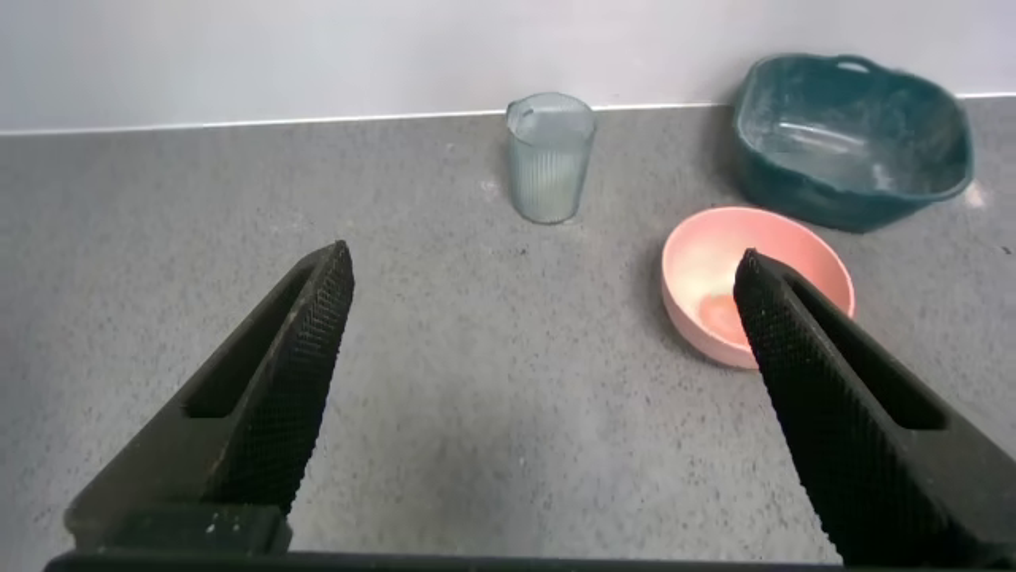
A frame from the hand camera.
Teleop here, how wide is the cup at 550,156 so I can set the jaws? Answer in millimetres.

75 millimetres

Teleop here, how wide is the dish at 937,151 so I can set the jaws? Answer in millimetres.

217 millimetres

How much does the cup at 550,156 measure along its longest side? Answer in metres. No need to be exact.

0.13 metres

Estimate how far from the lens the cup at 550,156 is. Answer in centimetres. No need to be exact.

47 centimetres

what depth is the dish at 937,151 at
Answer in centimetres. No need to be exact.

51 centimetres

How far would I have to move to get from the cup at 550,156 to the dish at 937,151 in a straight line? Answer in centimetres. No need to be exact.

40 centimetres

